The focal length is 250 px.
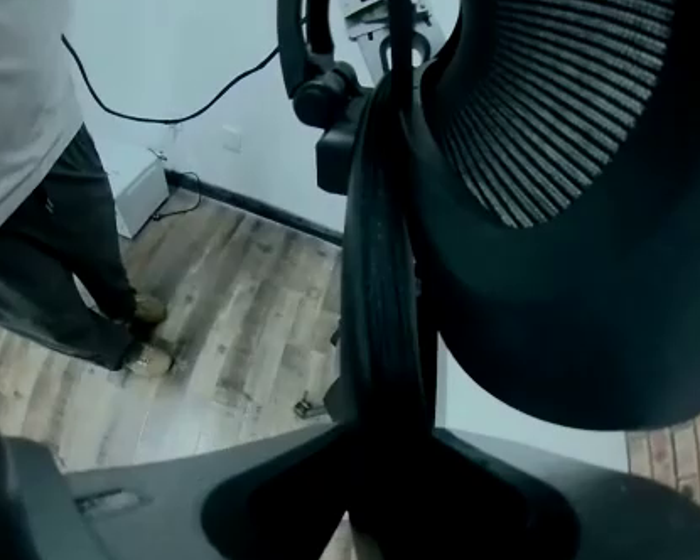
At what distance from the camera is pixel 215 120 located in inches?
36.80

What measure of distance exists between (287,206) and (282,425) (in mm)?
988

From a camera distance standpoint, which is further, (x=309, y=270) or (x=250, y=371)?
(x=309, y=270)

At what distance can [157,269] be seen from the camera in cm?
102.6

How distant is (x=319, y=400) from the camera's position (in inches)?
38.35

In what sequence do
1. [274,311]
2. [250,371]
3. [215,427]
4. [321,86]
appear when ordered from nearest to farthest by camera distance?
[321,86]
[215,427]
[250,371]
[274,311]

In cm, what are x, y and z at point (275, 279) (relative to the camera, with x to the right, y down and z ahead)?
(-34.6, -0.5, 119.0)

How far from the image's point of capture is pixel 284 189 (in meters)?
1.179

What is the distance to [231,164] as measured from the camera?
110.3 centimetres

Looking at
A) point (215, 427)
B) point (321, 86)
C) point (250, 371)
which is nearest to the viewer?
point (321, 86)

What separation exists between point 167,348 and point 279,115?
97.8cm

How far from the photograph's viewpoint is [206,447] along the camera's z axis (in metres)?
0.767

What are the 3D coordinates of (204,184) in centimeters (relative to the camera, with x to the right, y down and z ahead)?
(-74.1, -48.0, 120.7)

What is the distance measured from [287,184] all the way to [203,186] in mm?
465

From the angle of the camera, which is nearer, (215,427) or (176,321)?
(215,427)

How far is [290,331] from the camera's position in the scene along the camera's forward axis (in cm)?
109.0

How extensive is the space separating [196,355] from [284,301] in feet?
1.403

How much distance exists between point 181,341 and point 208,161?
80.5 centimetres

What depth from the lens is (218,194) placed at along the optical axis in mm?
1243

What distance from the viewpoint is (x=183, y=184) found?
121.3 centimetres

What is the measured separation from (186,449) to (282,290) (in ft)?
2.443

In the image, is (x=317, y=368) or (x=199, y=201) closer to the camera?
(x=317, y=368)

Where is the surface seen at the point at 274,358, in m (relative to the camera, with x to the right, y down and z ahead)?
(-0.315, 0.315, 1.012)
